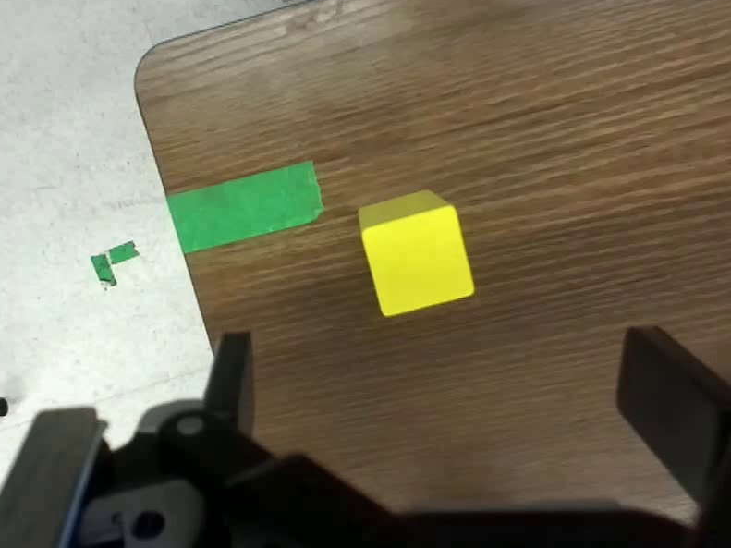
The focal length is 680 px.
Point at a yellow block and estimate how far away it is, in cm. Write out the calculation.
Position in the image: (410, 227)
Endpoints: (369, 263), (462, 239)
Apparent size = √((462 − 369)² + (263 − 239)²) = 96 px
Physical size ≈ 2.9 cm
Depth = focal length × physical size ÷ apparent size = 680 × 2.9 ÷ 96 = 20.5 cm
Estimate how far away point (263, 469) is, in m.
0.096
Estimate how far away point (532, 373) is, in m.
0.282
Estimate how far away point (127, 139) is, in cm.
92.3
